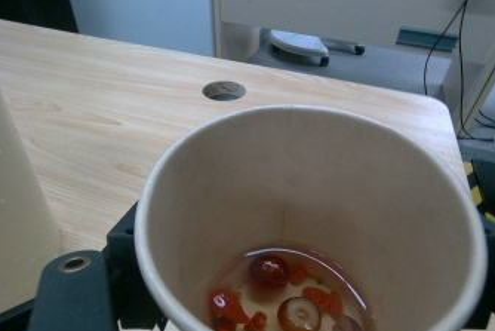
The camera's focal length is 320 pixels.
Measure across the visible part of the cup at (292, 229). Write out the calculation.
True span ≈ 7.2 cm
Edges: (135, 229), (480, 229)
Span in pixels = 480 - 135 = 345 px
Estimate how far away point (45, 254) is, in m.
0.173
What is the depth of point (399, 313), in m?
0.088
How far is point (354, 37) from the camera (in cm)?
132.9
